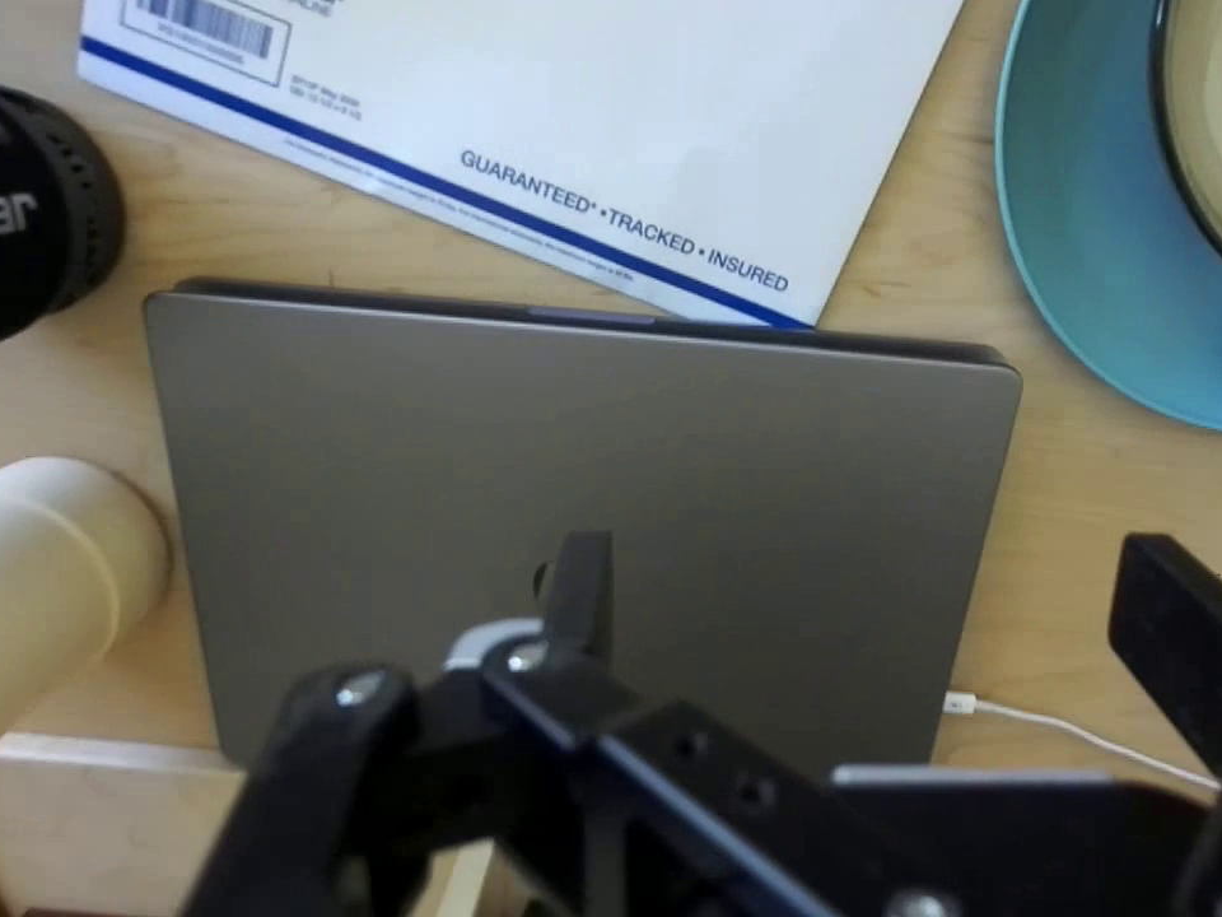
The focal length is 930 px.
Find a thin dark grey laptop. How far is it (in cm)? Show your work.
Position in the image: (407, 434)
Opposite edges: (180, 517), (973, 577)
Apparent span = √((973 − 180)² + (577 − 517)²) = 795 px
Real span ≈ 36.2 cm
Depth = focal length × real span ÷ apparent span = 930 × 36.2 ÷ 795 = 42.3 cm
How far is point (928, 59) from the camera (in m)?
0.365
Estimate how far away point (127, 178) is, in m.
0.393
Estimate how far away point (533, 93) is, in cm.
37.5
